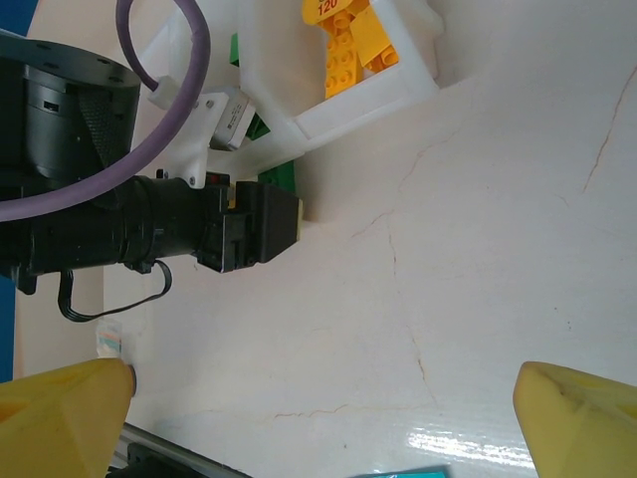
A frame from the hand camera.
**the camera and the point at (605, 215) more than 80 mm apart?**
yep

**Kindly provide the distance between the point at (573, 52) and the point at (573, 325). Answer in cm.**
They're about 14.5 cm apart.

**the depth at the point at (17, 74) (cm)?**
Depth: 17.0 cm.

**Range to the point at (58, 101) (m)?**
Close to 0.177 m.

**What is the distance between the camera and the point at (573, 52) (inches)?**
8.2 in or so.

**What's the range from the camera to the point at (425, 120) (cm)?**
Depth: 27.0 cm.

